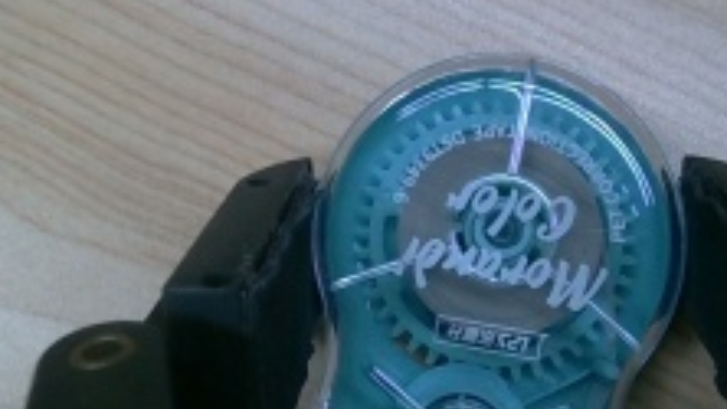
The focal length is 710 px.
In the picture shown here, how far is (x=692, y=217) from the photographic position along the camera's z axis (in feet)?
0.27

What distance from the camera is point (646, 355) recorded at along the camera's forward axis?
81 millimetres

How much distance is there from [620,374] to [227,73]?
76 mm

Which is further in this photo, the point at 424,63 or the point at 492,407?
the point at 424,63

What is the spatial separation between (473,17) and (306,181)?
4.4cm

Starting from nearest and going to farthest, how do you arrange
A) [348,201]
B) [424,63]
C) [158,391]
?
[158,391] < [348,201] < [424,63]

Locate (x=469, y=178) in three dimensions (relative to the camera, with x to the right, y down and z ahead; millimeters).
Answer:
(12, -3, 81)

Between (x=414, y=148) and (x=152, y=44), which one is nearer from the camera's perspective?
(x=414, y=148)

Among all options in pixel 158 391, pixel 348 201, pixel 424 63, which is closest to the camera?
pixel 158 391

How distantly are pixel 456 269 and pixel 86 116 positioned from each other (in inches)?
2.81

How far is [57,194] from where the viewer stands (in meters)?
0.12

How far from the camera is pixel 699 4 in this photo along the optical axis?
111mm

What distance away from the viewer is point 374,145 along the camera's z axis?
0.08 m

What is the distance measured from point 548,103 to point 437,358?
32mm

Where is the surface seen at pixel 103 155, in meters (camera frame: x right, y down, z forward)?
(-0.041, -0.008, 0.118)

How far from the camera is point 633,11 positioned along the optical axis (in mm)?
112

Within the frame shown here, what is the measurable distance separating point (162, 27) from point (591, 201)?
0.253 ft

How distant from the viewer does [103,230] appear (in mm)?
116

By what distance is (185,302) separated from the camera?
0.223 ft

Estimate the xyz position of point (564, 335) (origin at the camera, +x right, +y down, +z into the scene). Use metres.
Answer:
(0.023, 0.015, 0.080)

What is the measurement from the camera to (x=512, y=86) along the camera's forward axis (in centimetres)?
8.2

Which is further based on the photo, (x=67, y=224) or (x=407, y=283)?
(x=67, y=224)

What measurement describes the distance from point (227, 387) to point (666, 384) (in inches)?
2.65
